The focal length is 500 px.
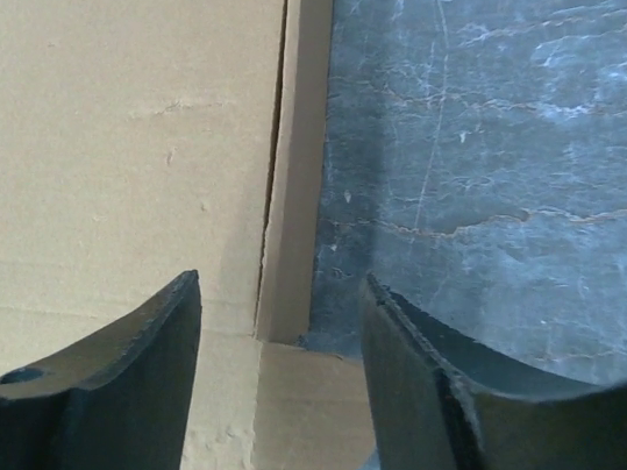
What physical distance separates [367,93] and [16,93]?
15.8cm

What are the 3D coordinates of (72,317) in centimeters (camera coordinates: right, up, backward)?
(-9.2, -3.1, -18.7)

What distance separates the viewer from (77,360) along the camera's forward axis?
0.265 feet

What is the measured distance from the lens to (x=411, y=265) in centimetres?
22.4

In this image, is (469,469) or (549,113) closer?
(469,469)

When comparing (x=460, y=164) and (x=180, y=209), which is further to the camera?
(x=460, y=164)

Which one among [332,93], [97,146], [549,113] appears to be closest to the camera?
[97,146]

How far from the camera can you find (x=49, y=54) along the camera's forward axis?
210 millimetres

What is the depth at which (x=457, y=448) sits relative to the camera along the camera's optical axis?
64 mm

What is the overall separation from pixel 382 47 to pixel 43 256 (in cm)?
17.8

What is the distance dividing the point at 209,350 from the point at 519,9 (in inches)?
7.88

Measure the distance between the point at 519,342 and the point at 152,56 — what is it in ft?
0.620

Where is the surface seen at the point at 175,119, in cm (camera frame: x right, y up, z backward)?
(-5.4, 4.5, -19.1)

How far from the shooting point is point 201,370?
17.3 cm

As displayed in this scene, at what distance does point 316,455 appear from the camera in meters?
0.173

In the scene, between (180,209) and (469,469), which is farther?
(180,209)

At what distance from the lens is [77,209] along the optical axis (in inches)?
7.64

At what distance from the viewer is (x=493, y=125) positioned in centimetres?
22.5

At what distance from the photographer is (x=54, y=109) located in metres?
0.204

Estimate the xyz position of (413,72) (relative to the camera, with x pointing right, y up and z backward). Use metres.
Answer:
(0.047, 0.076, -0.237)

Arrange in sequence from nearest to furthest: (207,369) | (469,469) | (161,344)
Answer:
(469,469)
(161,344)
(207,369)

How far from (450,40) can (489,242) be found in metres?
0.096

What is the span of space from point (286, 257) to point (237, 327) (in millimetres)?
31
